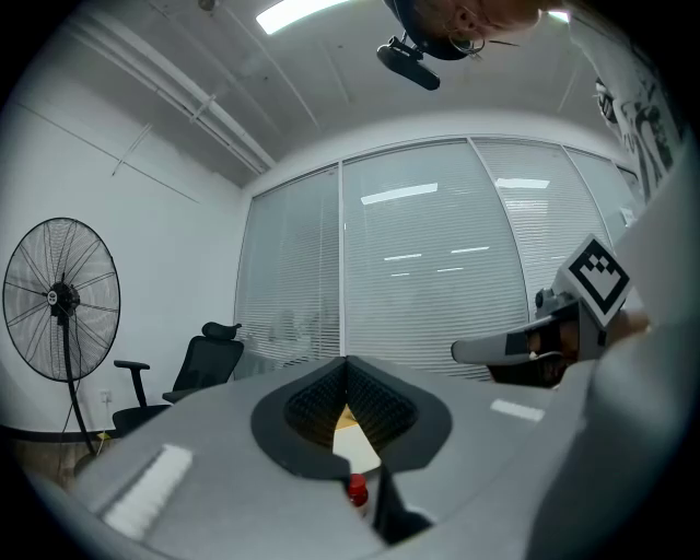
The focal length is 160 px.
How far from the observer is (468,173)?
881mm

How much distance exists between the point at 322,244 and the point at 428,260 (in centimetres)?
71.7

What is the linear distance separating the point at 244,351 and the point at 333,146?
208.0 centimetres

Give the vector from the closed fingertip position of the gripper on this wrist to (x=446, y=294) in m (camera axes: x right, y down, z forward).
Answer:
(0.546, 0.030, 0.715)

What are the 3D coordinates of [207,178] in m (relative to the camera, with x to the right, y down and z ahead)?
(-1.477, -1.074, 1.272)

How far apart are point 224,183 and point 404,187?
1.900 m

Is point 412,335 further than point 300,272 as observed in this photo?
No

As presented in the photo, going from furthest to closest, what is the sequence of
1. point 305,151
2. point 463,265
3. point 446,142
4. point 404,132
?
point 305,151 > point 404,132 > point 446,142 > point 463,265

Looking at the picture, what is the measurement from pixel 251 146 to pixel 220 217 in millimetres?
809

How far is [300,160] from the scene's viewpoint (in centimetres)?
145.8

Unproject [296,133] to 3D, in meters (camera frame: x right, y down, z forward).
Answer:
(-0.617, -1.824, 1.613)

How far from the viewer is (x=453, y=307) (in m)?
0.799

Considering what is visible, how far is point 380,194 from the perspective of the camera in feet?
3.563

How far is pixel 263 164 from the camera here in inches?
61.61

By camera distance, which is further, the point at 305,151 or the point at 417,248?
the point at 305,151

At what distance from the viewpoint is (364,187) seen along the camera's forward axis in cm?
114.0

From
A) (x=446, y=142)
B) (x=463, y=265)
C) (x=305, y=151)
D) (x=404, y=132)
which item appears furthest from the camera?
(x=305, y=151)

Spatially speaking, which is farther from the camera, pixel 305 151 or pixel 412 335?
pixel 305 151

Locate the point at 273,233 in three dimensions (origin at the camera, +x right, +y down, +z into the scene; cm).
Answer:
(-63.9, -40.8, 135.9)

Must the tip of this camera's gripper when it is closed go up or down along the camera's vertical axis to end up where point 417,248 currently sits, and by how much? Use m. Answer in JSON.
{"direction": "up", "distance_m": 0.238}

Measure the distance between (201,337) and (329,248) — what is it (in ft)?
4.039

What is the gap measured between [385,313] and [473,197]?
3.111 ft

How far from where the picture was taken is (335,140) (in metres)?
1.356

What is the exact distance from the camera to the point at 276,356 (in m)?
1.118

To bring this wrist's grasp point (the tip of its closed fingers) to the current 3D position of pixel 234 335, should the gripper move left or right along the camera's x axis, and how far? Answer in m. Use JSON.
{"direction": "left", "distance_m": 0.830}

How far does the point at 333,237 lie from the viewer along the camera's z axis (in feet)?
3.742

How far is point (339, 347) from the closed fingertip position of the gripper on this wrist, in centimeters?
93.0
